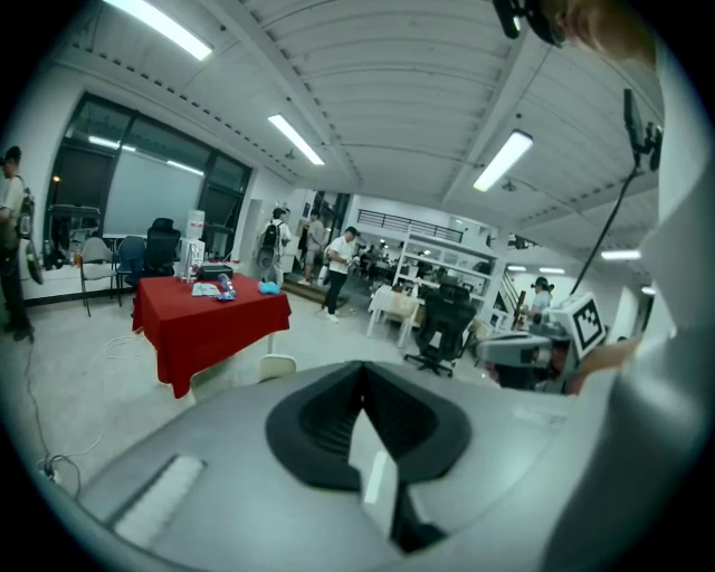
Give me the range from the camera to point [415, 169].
Point [415, 169] sits about 266.0 centimetres away.

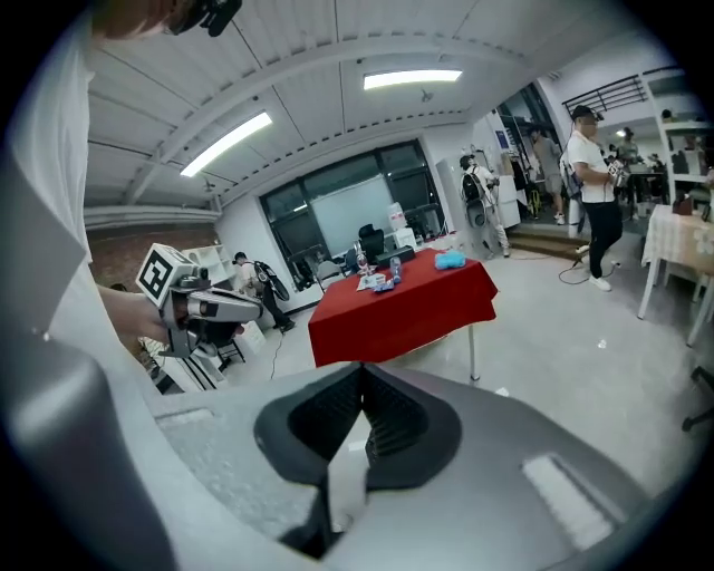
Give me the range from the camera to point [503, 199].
Point [503, 199] sits about 254.8 centimetres away.

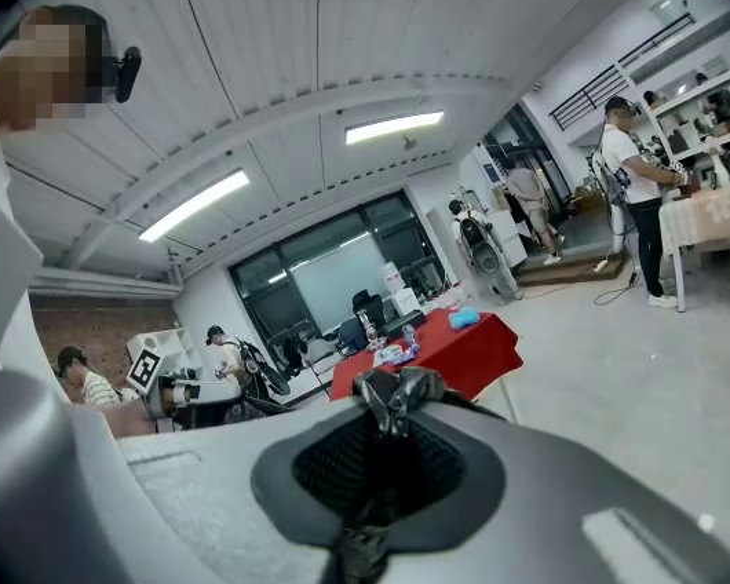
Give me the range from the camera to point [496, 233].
Point [496, 233] sits about 322.9 centimetres away.

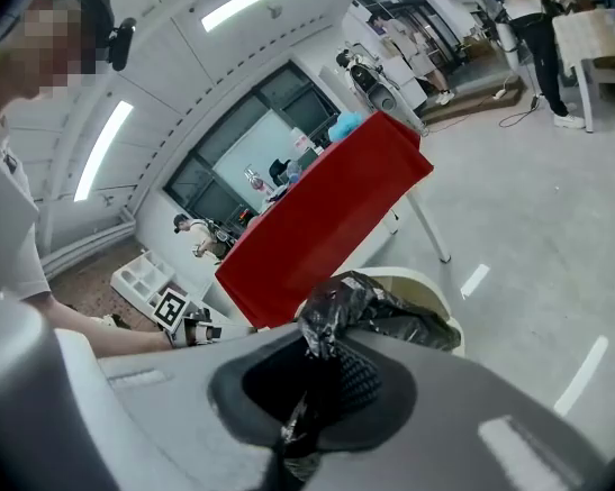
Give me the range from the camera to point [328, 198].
Point [328, 198] sits about 52.1 centimetres away.

